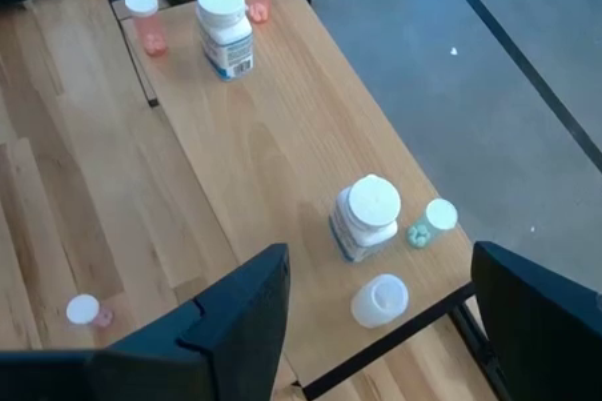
Prompt: The white jar at x=221, y=5: how far in front of the fingers, along the direction the hand points?
[A] 8.1 inches
[B] 11.8 inches
Response: [B]

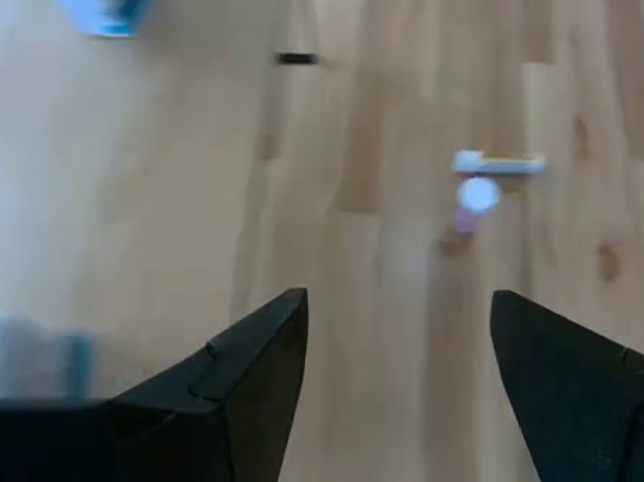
Prompt: The white cap at x=478, y=193: how far in front of the fingers, along the direction the hand points?
[A] 15.2 inches
[B] 8.9 inches
[C] 26.0 inches
[D] 44.2 inches
Response: [B]

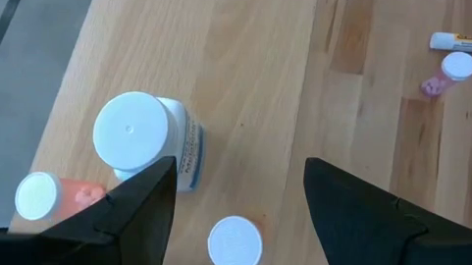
Prompt: The yellow label: how far in front of the fingers, along the direction the hand points?
[A] 6.3 inches
[B] 10.4 inches
Response: [B]

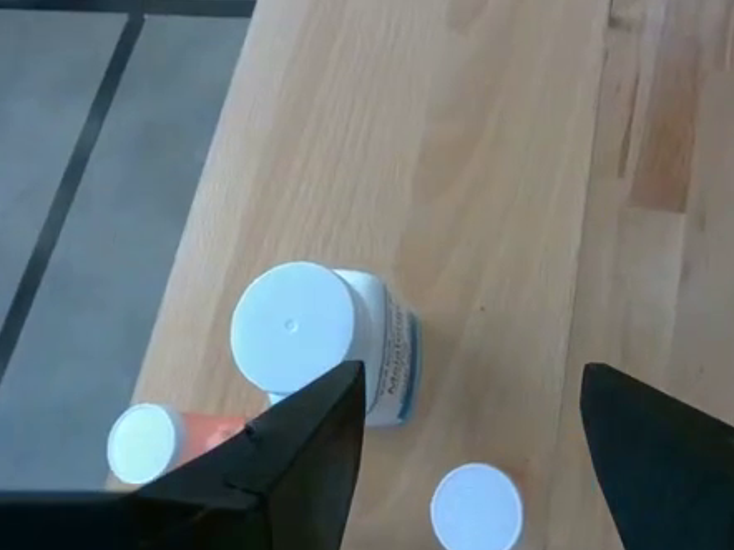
Prompt: The white cap at x=477, y=507: how far in front of the fingers, along the direction the hand points?
[A] 1.0 inches
[B] 1.8 inches
[C] 3.2 inches
Response: [A]

